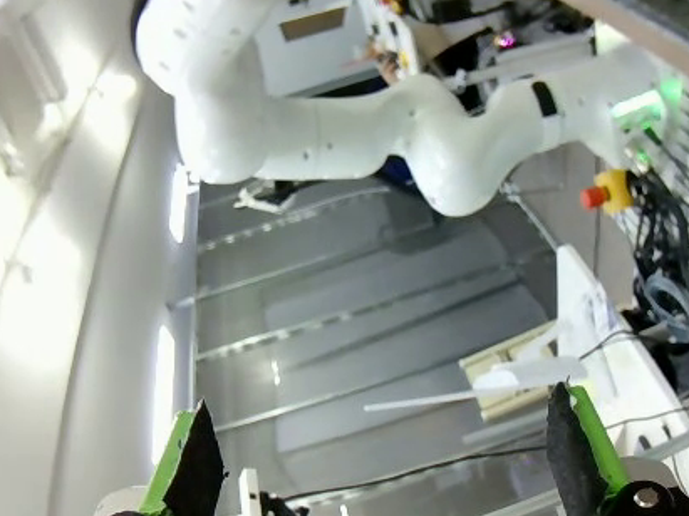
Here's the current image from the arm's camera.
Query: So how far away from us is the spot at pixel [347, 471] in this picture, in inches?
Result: approx. 124 inches
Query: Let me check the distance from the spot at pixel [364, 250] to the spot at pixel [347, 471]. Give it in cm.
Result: approx. 176 centimetres
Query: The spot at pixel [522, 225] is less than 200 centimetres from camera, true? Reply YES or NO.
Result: NO
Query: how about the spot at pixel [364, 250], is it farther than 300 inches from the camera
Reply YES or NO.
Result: NO
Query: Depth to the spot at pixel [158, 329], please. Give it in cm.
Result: approx. 370 centimetres
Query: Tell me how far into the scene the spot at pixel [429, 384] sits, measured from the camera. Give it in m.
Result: approx. 3.52 metres
